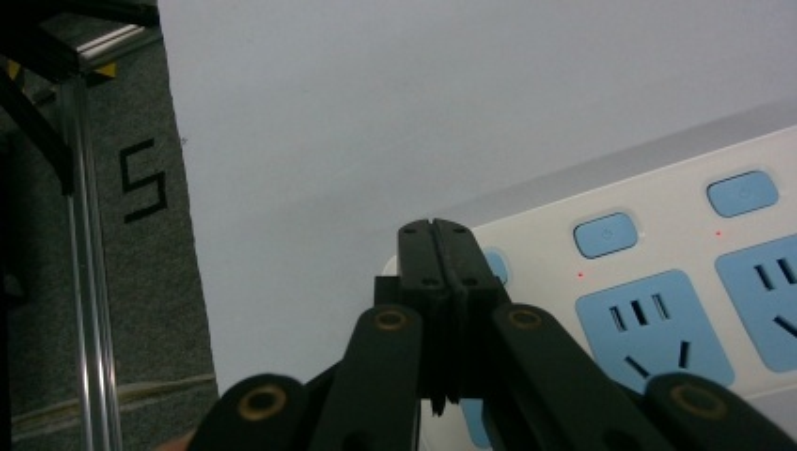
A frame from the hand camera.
- If the blue switch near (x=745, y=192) were slid straight up to the top edge of the photo, would it still be in the right half?
A: yes
B: no
- A
- Suppose a camera move to centre the blue switch is too large. Which side of centre will the blue switch end up on, right or left?
A: right
B: left
- B
